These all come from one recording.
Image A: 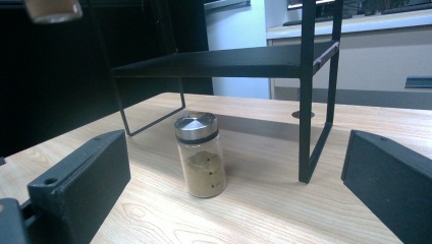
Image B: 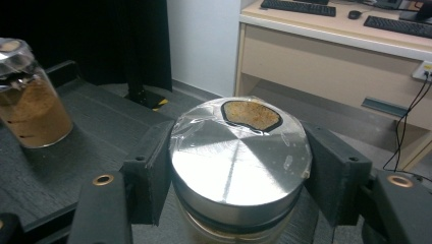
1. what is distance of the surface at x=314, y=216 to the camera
About 26 centimetres.
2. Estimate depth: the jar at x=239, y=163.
About 8 centimetres.
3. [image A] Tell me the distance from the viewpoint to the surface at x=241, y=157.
About 49 centimetres.
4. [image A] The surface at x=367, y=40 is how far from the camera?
About 134 centimetres.
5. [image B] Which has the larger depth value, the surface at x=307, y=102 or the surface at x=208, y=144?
The surface at x=307, y=102.
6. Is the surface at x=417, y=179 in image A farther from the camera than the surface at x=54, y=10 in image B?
No.
